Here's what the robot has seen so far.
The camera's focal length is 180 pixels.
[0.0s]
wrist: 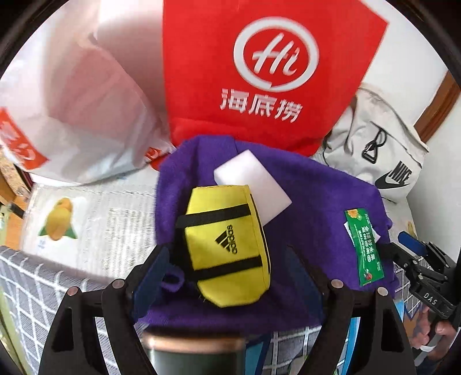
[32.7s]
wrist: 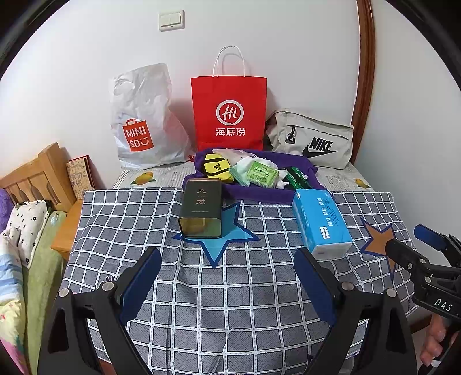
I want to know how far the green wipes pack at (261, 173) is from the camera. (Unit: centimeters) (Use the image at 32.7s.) Roughly 43.9 cm.
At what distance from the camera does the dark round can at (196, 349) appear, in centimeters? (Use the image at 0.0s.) Roughly 9.1 cm.
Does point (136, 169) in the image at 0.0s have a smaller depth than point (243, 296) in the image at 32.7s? Yes.
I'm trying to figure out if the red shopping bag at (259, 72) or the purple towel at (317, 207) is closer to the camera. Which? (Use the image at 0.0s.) The red shopping bag.
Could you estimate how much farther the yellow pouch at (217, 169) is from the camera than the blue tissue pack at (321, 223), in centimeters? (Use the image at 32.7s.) Roughly 16.7 cm.
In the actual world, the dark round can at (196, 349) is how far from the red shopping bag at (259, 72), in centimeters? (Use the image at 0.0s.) Roughly 24.7 cm.
